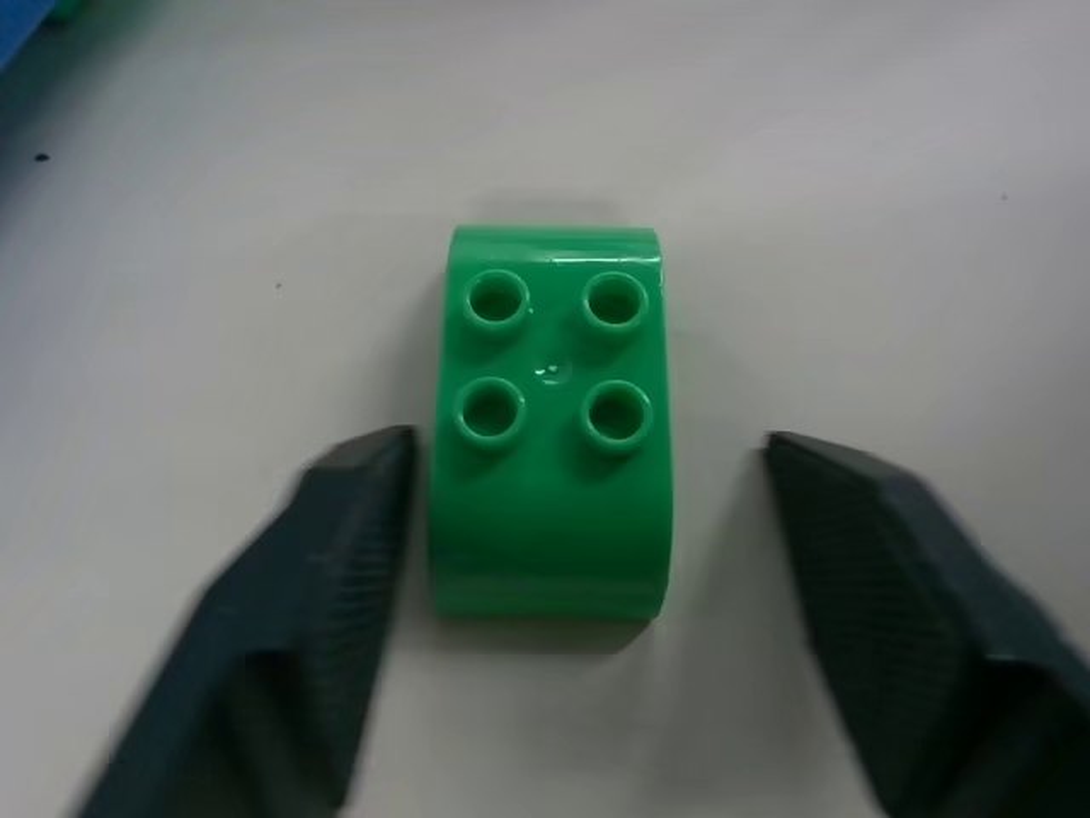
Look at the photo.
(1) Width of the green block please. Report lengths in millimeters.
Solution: 29 millimetres
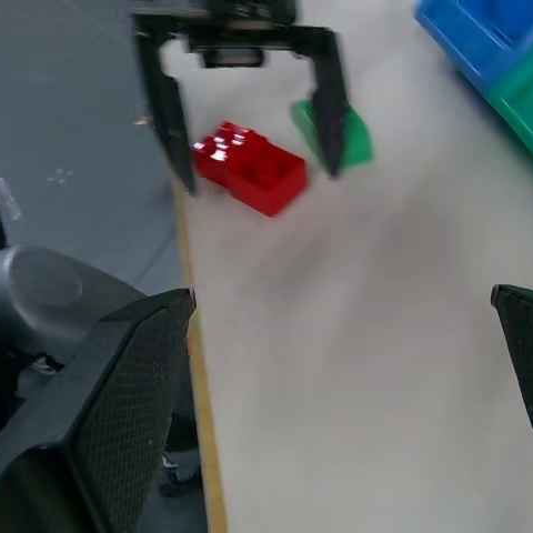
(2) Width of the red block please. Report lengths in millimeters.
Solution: 35 millimetres
